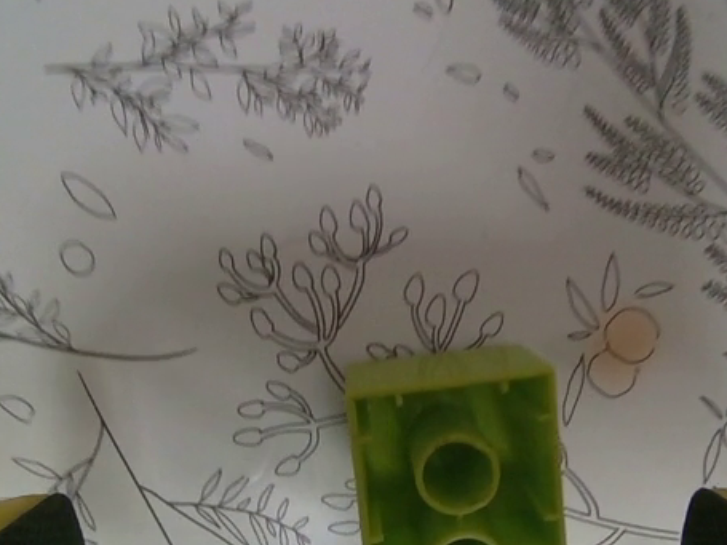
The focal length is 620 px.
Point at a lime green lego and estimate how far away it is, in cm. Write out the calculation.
Position in the image: (456, 451)
Endpoints: (362, 522), (561, 509)
Span in the image = √((561 − 362)² + (522 − 509)²) = 199 px
Actual span ≈ 3.1 cm
Depth = focal length × actual span ÷ span in the image = 620 × 3.1 ÷ 199 = 9.7 cm
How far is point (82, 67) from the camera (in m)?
0.108
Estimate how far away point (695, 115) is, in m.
0.112
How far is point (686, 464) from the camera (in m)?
0.119
